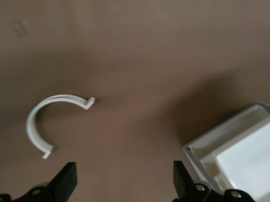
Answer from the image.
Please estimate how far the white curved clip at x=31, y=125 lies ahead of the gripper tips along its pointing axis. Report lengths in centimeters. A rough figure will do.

Approximately 21 centimeters.

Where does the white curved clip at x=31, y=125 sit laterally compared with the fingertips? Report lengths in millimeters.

Left 232 millimeters.

